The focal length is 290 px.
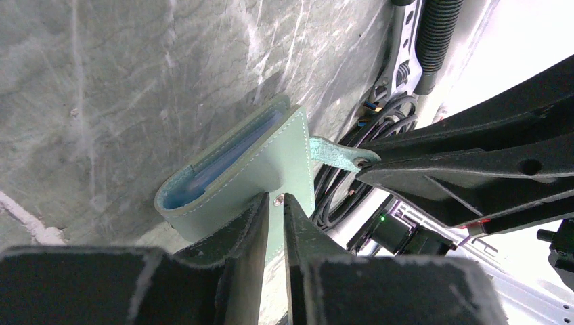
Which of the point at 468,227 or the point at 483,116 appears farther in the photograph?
the point at 468,227

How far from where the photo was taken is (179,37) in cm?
9.0

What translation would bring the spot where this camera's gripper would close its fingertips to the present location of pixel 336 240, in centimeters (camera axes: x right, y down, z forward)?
(6.2, 6.6, 17.2)

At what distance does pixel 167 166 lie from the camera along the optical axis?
0.113 meters

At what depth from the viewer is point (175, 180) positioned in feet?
0.378

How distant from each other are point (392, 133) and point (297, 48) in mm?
173

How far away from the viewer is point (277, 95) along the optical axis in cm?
14.2

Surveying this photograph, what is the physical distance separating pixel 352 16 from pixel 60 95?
0.455 feet

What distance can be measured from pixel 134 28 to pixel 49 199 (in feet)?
0.182

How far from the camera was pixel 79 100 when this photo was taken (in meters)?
0.077

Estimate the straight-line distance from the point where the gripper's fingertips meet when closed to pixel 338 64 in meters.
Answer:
0.087

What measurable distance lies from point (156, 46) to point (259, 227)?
0.076 m

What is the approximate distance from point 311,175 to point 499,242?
2.685 feet

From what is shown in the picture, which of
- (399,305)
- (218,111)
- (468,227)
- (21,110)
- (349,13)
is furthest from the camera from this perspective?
(468,227)

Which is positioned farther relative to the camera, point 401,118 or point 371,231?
point 371,231

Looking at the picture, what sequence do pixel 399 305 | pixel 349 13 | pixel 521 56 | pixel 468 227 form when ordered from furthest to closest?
pixel 521 56 > pixel 468 227 > pixel 349 13 > pixel 399 305

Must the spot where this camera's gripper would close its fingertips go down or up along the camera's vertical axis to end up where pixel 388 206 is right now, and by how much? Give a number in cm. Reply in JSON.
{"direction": "down", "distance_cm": 6.8}

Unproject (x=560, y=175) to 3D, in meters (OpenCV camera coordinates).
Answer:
(0.125, 0.005, 0.132)

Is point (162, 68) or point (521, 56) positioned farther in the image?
point (521, 56)

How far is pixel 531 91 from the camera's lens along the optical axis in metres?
0.151

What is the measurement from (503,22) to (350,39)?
0.490m

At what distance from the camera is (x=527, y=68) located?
51.4 centimetres

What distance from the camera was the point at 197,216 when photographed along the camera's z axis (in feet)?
0.367

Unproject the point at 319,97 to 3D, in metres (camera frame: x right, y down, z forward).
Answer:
(0.020, -0.040, 0.174)

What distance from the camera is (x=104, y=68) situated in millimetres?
78

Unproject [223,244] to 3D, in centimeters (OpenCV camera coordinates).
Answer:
(-1.8, 2.3, 8.2)

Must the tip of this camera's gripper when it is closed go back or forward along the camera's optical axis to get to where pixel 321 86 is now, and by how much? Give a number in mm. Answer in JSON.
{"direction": "forward", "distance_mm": 20}
